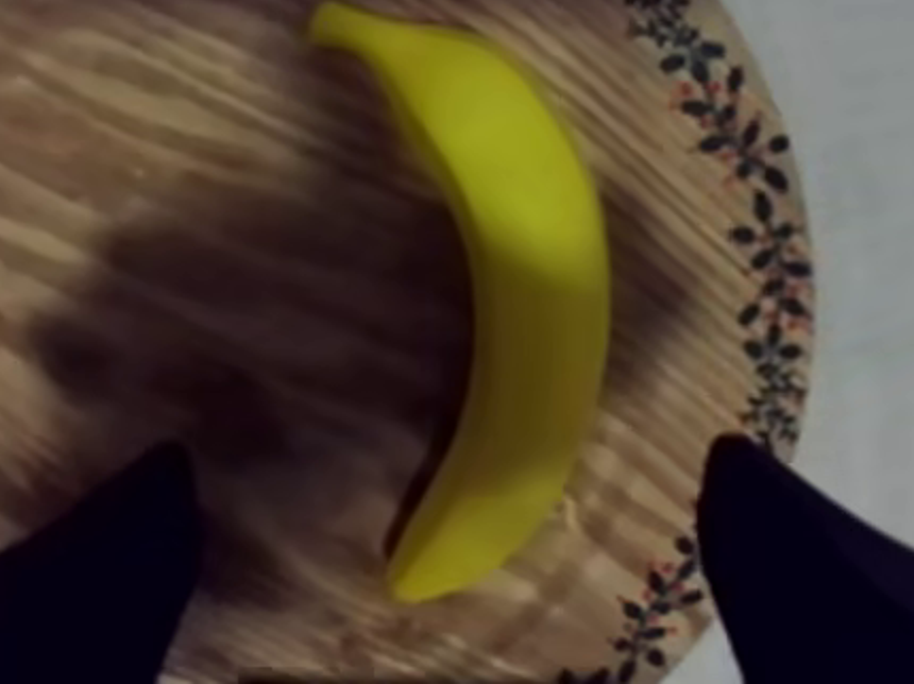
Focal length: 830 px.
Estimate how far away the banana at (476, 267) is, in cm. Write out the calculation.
True size ≈ 12.2 cm
Endpoints: (442, 26), (517, 551)
Size in the image = √((517 − 442)² + (551 − 26)²) = 530 px
Depth = focal length × true size / size in the image = 830 × 12.2 / 530 = 19.1 cm
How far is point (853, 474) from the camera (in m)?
0.25
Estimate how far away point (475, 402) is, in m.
0.19
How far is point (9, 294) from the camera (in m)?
0.18
